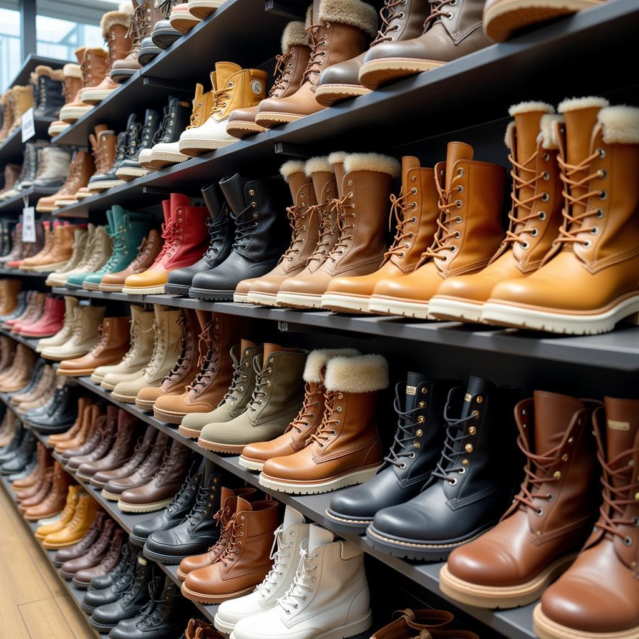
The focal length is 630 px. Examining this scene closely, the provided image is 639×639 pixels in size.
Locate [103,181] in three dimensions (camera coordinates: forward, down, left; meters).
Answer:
(2.95, -0.65, 1.02)

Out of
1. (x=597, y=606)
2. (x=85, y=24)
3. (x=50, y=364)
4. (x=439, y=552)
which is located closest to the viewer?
(x=597, y=606)

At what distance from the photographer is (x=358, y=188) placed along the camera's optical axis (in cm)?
158

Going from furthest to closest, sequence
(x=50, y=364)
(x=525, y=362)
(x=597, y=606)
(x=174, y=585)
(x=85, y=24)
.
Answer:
(x=85, y=24)
(x=50, y=364)
(x=174, y=585)
(x=525, y=362)
(x=597, y=606)

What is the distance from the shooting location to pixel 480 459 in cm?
124

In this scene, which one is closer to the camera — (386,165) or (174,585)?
(386,165)

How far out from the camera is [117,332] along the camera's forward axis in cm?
333

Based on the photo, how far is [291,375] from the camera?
1969 mm

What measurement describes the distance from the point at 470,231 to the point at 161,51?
1691mm

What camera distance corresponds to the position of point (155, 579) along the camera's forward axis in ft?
7.86

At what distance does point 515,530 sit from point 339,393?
0.64 m

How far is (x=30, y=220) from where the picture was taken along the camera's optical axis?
4328mm

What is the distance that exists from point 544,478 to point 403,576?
0.91 m

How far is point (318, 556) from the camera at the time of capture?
156 cm

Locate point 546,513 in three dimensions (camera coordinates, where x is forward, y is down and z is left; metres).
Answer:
(1.07, 0.33, -0.39)

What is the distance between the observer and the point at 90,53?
349 centimetres

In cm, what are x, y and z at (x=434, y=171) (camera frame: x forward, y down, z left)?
(139, -33, -25)

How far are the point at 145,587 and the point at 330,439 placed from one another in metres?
1.37

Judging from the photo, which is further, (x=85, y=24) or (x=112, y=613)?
(x=85, y=24)

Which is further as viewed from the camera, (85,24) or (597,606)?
(85,24)

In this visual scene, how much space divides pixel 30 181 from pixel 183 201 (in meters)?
2.51

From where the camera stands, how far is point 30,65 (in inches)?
189

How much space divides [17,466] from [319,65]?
3.81 metres
